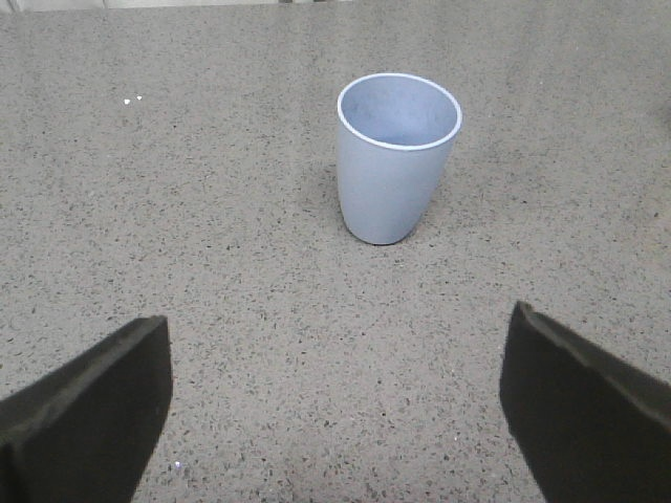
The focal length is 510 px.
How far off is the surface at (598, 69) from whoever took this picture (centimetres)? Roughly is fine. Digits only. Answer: 57
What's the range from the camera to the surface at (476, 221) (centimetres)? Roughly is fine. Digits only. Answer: 41
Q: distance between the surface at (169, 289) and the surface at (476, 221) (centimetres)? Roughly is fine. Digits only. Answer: 24
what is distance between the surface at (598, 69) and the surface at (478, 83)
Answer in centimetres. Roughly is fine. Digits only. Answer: 15
